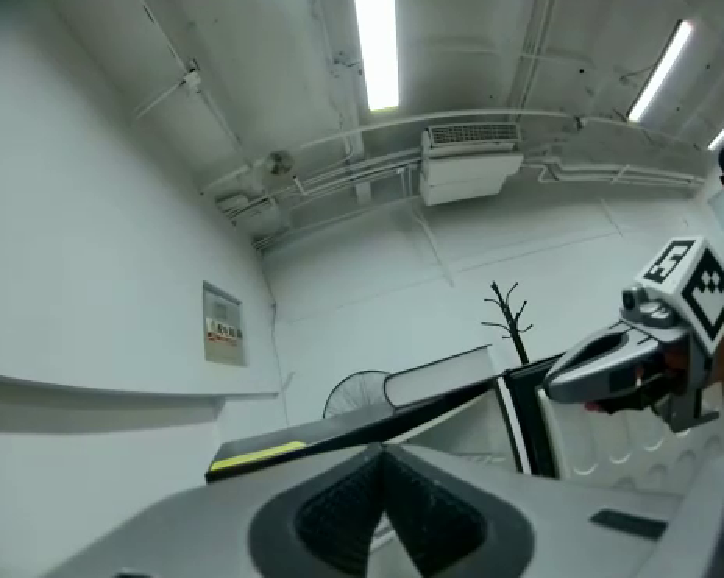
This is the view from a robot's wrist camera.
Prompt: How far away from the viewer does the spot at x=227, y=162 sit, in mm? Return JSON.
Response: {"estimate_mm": 1592}

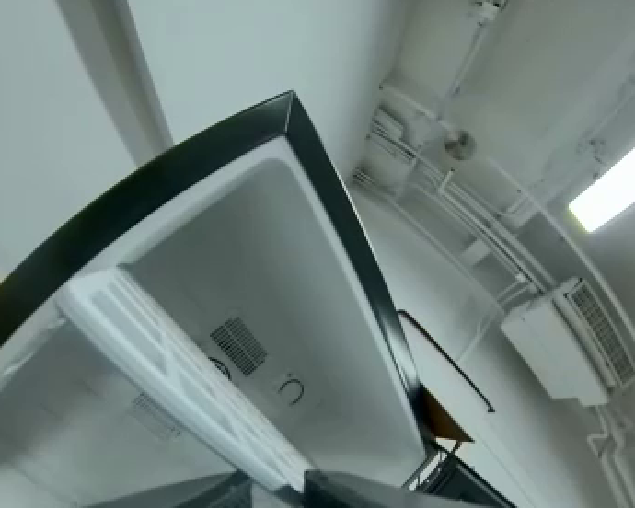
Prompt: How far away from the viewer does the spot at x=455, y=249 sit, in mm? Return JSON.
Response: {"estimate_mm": 2293}

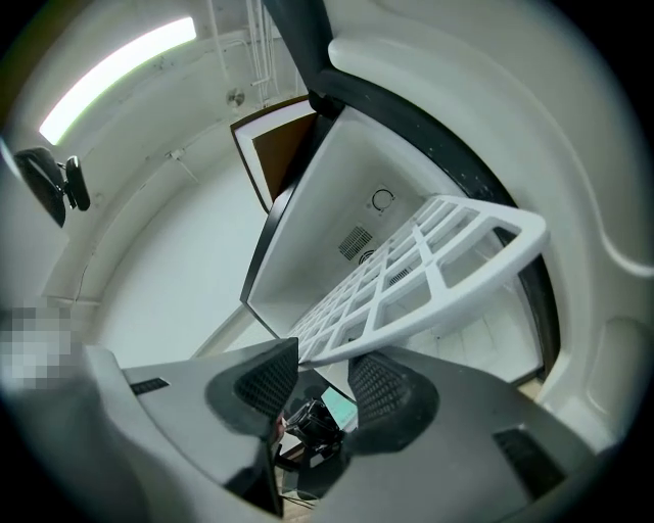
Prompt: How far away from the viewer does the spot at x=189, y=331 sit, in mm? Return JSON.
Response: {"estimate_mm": 990}

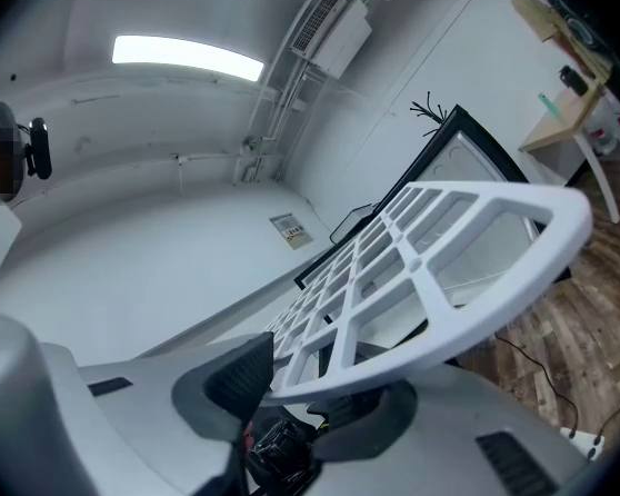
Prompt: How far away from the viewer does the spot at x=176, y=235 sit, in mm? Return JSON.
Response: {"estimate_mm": 1333}

